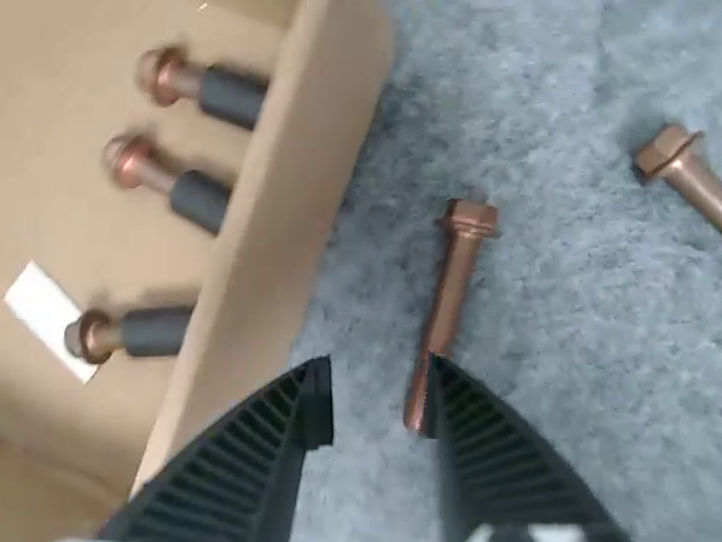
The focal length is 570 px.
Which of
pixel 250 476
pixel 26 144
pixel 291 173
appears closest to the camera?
pixel 250 476

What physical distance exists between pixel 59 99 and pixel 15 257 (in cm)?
6.0

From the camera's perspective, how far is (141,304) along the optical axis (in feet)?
0.647

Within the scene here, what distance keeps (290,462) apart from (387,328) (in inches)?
3.23

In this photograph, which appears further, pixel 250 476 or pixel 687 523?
pixel 687 523

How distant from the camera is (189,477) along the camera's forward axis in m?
0.087

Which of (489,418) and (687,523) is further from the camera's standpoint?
(687,523)

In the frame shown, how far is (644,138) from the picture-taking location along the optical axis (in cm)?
16.7

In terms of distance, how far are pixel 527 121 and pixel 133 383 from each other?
156mm

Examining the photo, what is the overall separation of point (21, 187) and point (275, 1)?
0.115 metres

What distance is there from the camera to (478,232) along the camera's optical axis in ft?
0.536

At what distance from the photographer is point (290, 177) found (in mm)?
139

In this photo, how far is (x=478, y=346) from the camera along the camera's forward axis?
175mm

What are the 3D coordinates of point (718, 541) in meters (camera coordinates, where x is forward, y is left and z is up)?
(0.161, -0.101, -0.076)

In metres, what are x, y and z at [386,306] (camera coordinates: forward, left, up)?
(0.180, -0.008, -0.011)

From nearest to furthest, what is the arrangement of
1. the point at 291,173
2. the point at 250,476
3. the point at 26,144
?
the point at 250,476 → the point at 291,173 → the point at 26,144

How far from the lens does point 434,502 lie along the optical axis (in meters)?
0.174

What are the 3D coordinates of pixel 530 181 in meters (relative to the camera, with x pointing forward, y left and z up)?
(0.173, -0.051, 0.027)

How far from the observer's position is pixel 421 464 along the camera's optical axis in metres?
0.176

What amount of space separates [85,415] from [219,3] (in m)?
0.150

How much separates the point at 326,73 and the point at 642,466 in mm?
139

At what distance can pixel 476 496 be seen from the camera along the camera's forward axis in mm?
83
